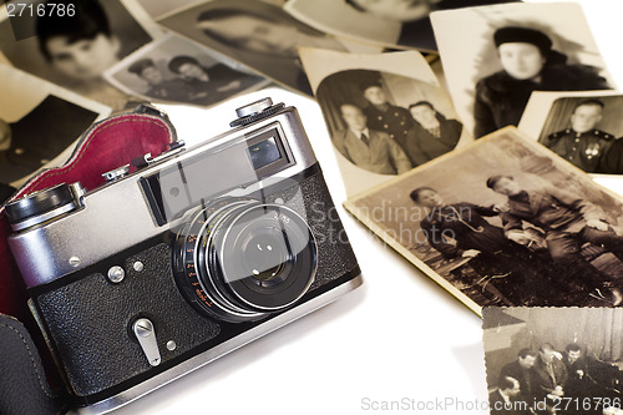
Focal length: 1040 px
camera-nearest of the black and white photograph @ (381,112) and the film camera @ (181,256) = the film camera
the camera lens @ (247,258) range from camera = 421 mm
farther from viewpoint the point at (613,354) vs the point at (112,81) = the point at (112,81)
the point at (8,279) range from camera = 422 mm
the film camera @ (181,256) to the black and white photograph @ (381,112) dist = 167 mm
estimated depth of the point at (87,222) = 414 mm
